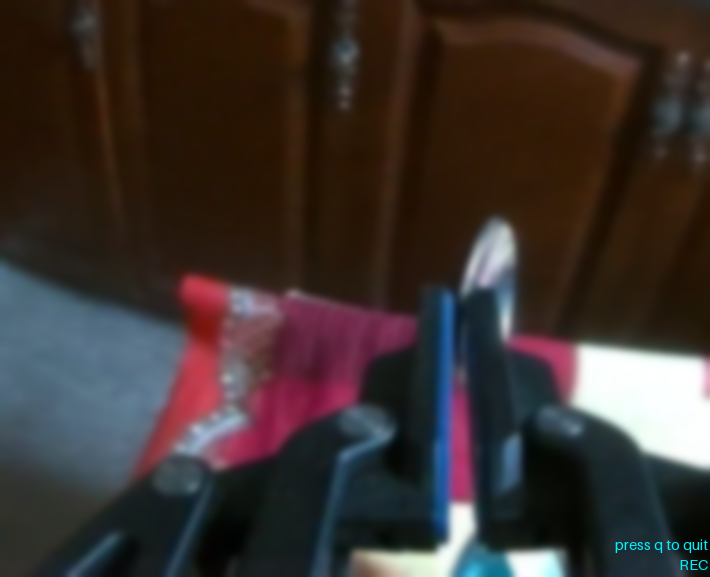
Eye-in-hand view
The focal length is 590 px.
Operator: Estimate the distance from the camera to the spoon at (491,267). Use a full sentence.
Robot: From the lens, the spoon at (491,267) is about 12.5 centimeters away.
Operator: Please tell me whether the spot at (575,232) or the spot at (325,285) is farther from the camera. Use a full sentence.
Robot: Ranking the spot at (575,232) and the spot at (325,285) by depth, the farther comes out as the spot at (325,285).
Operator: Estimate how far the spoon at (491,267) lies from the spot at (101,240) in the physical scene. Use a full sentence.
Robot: The distance of the spot at (101,240) from the spoon at (491,267) is about 101.5 centimeters.
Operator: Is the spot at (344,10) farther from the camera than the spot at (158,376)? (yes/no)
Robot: no
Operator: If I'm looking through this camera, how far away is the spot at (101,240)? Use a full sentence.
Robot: The spot at (101,240) has a depth from the camera of 101.0 centimeters.
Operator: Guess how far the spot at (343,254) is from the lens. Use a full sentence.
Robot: Looking through the camera, the spot at (343,254) is about 87.9 centimeters away.
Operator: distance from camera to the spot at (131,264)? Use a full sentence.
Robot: The estimated depth of the spot at (131,264) from the camera is 103.1 centimeters.
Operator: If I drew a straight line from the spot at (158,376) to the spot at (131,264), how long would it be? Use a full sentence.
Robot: Taking depth into account, the spot at (158,376) and the spot at (131,264) are 20.6 centimeters apart.
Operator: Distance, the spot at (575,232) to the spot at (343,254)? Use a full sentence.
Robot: The spot at (575,232) and the spot at (343,254) sit about 33.6 centimeters from each other.
